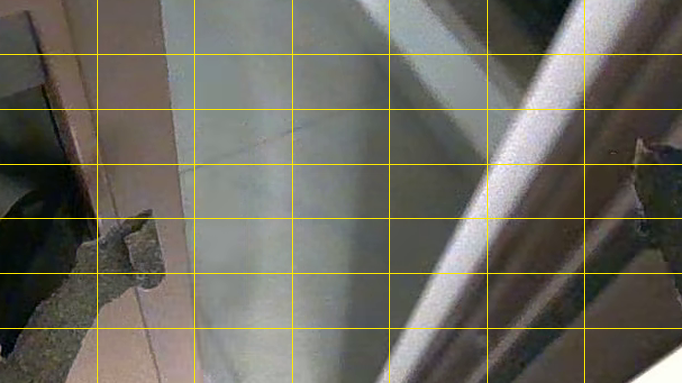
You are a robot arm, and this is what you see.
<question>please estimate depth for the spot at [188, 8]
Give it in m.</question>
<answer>Around 1.25 meters.</answer>
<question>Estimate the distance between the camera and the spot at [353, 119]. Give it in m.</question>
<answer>Around 1.19 meters.</answer>
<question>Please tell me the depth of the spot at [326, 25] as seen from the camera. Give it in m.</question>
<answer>Around 1.27 meters.</answer>
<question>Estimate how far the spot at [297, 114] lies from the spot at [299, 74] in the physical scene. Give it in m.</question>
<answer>Around 0.08 meters.</answer>
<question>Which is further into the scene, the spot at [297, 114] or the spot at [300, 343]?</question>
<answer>The spot at [297, 114].</answer>
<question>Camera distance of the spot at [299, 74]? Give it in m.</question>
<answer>Around 1.22 meters.</answer>
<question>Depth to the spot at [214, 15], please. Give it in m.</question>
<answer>Around 1.25 meters.</answer>
